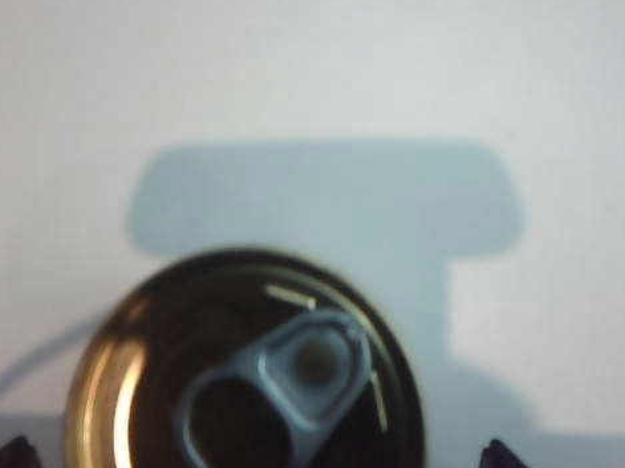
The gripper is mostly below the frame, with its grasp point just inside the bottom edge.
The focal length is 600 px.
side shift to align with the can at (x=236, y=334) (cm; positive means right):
-0.4
